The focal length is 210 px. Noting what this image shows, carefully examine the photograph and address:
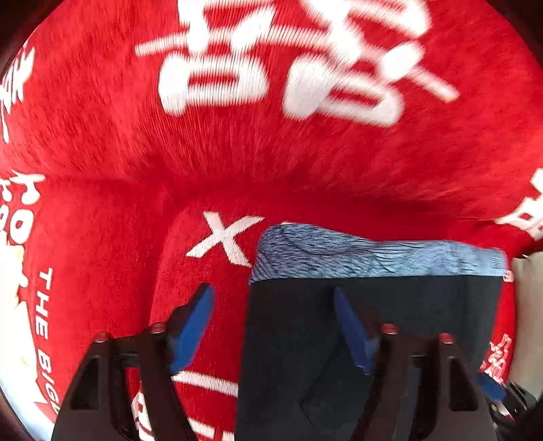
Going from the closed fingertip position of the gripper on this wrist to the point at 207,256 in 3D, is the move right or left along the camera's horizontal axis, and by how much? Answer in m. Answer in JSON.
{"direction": "left", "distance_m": 0.061}

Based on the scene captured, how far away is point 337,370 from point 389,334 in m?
0.065

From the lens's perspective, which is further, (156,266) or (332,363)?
(156,266)

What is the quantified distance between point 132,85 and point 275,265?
5.71 inches

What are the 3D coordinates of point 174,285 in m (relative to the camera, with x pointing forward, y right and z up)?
(0.186, -0.095, -0.055)

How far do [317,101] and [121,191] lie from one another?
0.223 meters

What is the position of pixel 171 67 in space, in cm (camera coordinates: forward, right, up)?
(7.6, -5.2, 8.5)

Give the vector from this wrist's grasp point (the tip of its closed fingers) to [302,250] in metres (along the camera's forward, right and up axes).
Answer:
(0.005, 0.020, 0.021)

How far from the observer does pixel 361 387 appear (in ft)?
0.332

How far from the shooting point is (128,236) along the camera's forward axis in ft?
0.627

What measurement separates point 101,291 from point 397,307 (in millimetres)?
280

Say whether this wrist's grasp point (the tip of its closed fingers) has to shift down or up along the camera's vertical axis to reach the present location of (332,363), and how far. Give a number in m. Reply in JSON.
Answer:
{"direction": "down", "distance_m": 0.050}

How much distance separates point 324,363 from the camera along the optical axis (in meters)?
0.108

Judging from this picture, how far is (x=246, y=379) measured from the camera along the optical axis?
0.107m

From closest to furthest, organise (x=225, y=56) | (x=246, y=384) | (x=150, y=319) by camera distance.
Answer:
(x=225, y=56), (x=246, y=384), (x=150, y=319)

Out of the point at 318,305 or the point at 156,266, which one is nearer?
the point at 318,305

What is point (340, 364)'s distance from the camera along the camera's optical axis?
0.108 metres

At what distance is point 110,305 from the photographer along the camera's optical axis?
16.4 cm

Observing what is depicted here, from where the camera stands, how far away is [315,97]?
92 millimetres

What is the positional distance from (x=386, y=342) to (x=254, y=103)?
129 mm

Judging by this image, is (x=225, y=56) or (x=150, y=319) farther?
(x=150, y=319)

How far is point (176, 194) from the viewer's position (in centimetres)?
20.5

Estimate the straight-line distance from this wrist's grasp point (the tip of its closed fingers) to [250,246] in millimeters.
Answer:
71

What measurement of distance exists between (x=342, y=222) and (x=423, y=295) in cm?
10.4

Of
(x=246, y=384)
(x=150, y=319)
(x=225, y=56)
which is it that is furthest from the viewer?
(x=150, y=319)

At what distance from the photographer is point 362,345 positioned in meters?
0.066

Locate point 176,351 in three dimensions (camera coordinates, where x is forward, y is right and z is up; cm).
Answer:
(6.5, -3.7, -4.7)
